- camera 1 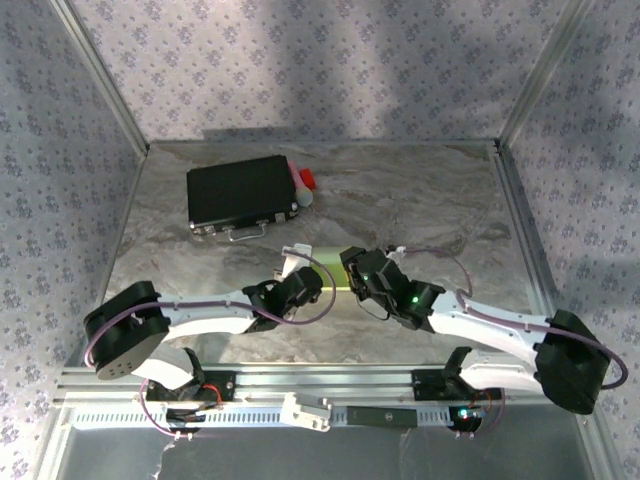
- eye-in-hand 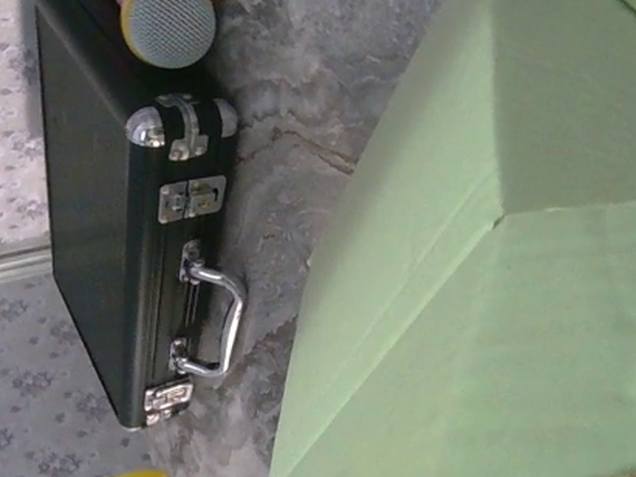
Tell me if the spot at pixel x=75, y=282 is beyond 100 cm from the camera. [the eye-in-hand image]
nope
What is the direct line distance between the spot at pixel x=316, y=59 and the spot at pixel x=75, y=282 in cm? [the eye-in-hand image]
The distance separating the spot at pixel x=316, y=59 and the spot at pixel x=75, y=282 is roughly 32.7 cm.
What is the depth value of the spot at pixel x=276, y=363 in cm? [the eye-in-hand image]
The spot at pixel x=276, y=363 sits 37.6 cm from the camera.
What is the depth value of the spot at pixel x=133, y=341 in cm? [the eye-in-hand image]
The estimated depth of the spot at pixel x=133, y=341 from the camera is 41.3 cm.
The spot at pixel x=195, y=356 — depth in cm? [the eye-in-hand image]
From where the picture was taken, the spot at pixel x=195, y=356 is about 46.4 cm away.
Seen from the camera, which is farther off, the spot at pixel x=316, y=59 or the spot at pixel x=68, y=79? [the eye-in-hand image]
Of the two, the spot at pixel x=316, y=59 and the spot at pixel x=68, y=79, the farther is the spot at pixel x=68, y=79.
